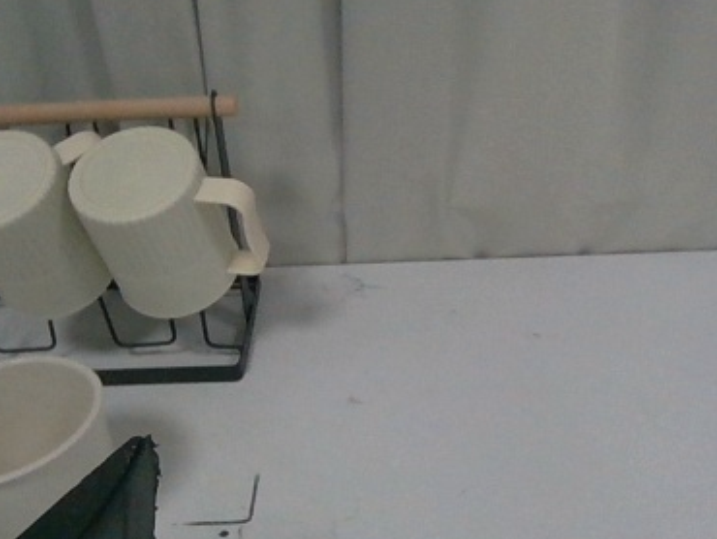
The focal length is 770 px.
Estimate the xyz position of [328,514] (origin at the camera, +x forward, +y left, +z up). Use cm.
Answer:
(42.5, 1.6, -13.5)

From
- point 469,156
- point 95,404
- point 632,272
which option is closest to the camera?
point 95,404

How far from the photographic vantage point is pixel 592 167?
0.590 meters

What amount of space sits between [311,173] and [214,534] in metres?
0.282

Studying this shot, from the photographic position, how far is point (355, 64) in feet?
1.745

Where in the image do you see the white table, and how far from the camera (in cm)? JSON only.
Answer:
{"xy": [572, 375], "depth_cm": 51.8}

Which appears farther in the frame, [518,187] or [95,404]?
[518,187]

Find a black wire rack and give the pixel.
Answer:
(49, 113)

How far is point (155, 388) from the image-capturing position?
1.725ft

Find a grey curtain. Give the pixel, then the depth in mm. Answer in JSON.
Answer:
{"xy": [533, 6], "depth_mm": 511}

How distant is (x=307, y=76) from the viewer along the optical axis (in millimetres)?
540

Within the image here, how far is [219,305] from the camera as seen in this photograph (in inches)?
23.12

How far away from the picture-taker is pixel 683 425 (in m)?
0.471

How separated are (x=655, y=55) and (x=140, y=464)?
52.6 centimetres

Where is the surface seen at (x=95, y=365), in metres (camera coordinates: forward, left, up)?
(0.541, 0.182, -0.067)

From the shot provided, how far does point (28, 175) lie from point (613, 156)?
0.409 meters

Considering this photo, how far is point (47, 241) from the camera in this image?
0.445m

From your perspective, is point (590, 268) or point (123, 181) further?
point (590, 268)

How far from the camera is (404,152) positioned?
579 mm
